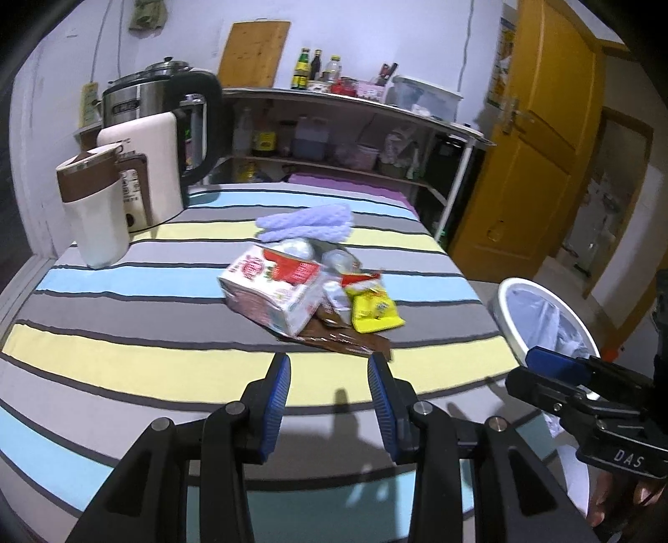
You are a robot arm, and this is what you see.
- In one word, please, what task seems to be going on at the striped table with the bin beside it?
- Tidying
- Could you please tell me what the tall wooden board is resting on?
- The metal shelf
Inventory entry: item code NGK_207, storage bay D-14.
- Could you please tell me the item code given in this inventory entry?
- The item code is NGK_207.
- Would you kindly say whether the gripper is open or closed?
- The gripper is open.
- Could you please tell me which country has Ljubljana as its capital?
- Slovenia
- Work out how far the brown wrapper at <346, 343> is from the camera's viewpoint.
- The brown wrapper at <346, 343> sits about 0.202 m away.
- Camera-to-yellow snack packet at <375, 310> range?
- The yellow snack packet at <375, 310> sits about 0.218 m away.
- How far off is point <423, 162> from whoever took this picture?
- Maybe 1.178 m.
